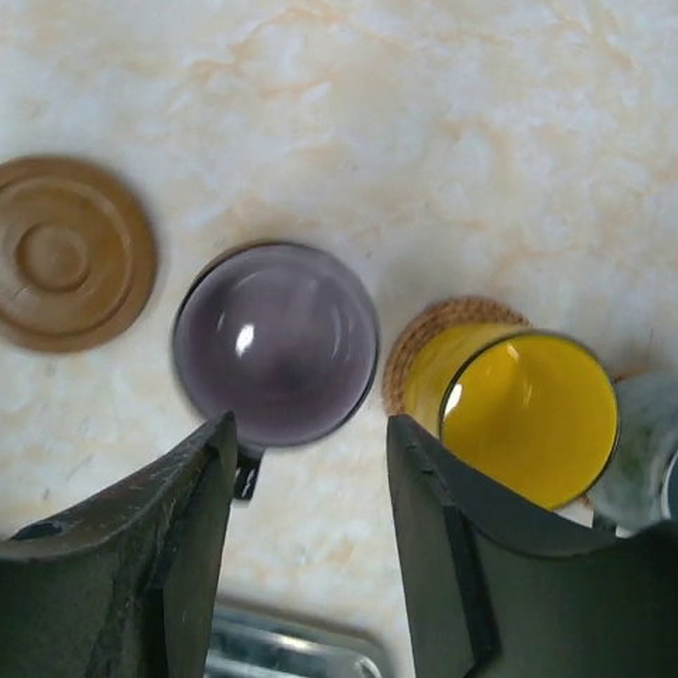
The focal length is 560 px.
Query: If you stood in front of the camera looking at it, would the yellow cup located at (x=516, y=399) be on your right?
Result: no
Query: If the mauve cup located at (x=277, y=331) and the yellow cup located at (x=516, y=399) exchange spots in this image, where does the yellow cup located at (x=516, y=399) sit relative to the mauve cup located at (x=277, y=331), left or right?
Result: left
